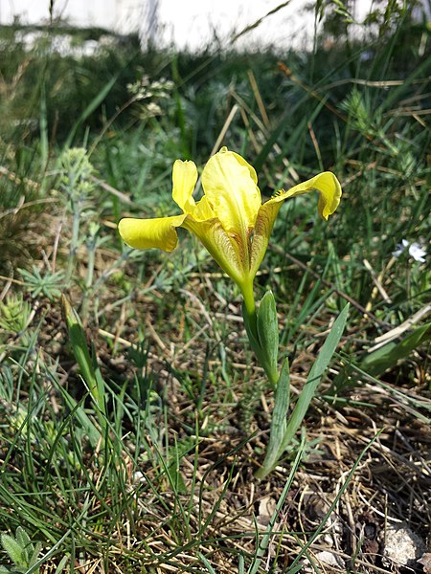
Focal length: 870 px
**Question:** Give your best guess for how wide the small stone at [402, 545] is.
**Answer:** 14 millimetres

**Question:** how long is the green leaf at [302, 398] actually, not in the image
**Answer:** 58 millimetres

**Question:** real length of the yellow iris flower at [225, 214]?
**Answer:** 62 millimetres

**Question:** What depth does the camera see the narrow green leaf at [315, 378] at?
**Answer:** 255 millimetres

